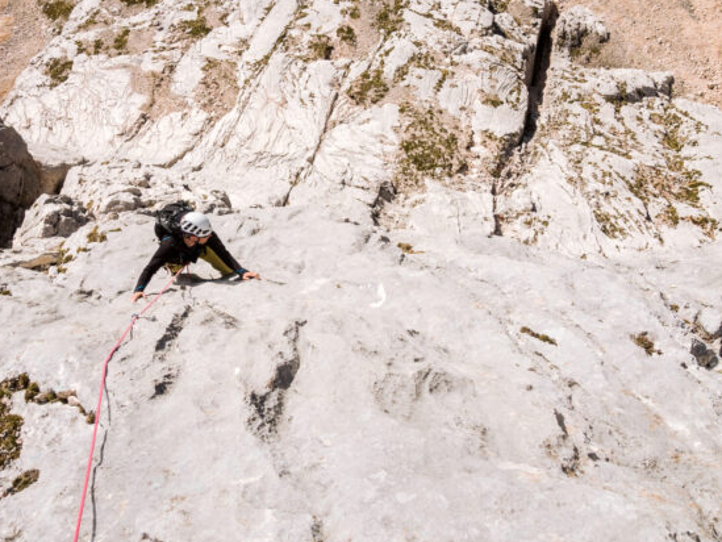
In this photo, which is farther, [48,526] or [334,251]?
[334,251]

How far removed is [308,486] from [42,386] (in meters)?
6.20

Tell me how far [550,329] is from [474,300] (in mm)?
2108

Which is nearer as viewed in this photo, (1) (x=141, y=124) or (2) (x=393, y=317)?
(2) (x=393, y=317)

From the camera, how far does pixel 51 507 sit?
7.35 meters

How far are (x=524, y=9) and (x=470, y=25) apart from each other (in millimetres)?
5100

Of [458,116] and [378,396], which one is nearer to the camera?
[378,396]

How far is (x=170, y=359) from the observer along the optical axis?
402 inches

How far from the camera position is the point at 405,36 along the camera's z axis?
31679 mm

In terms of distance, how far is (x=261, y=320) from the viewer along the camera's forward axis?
1147 cm

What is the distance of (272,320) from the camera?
37.6 ft

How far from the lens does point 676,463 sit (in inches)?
403

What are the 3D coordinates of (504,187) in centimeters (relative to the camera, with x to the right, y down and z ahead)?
(810, -479, 2816)

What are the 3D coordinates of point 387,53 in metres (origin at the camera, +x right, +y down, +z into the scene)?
(1.62, -14.16, 31.37)

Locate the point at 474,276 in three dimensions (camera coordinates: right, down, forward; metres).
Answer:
(3.62, 0.19, 15.94)

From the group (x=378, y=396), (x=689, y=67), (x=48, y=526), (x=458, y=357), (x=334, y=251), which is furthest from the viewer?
(x=689, y=67)

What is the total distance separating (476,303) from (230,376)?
7.24m

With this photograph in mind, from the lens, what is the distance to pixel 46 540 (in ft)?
22.7

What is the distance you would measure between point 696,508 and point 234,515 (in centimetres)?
788

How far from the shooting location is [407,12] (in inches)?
1288

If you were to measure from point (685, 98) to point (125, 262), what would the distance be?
36.8m

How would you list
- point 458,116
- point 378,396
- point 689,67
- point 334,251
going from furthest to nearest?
point 689,67
point 458,116
point 334,251
point 378,396

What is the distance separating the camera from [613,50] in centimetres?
3535
